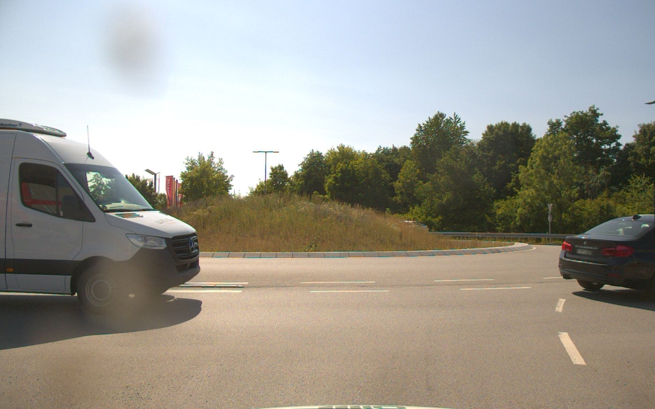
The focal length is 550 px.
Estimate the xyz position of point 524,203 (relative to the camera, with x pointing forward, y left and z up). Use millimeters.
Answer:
(46826, -16307, -214)

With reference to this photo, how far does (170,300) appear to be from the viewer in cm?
893

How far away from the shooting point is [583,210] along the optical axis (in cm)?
4735

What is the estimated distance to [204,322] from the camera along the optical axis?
24.0ft

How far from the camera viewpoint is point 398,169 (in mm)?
71747

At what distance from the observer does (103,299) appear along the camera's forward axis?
782 cm

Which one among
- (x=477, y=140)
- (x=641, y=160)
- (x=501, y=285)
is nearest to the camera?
(x=501, y=285)

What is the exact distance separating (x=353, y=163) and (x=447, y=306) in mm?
69863

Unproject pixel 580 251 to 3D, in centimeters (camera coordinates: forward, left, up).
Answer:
(990, -445, -86)

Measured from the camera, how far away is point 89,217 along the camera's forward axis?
25.8ft

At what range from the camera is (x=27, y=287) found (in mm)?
7891

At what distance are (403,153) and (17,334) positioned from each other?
70.0 metres

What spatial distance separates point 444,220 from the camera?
52613 mm

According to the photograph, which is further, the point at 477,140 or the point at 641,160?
the point at 477,140

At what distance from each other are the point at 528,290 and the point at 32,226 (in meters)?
8.51

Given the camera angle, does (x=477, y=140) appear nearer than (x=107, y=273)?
No

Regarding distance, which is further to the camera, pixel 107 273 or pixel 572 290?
pixel 572 290

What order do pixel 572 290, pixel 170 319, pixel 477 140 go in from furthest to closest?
pixel 477 140 > pixel 572 290 > pixel 170 319

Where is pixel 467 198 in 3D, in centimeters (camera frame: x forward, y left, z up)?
(5411, -1324, 27)

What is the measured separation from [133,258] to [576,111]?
64482 mm

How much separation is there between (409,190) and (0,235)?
6088cm

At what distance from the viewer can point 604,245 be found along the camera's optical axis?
31.0 feet

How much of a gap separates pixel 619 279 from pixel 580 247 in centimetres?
84
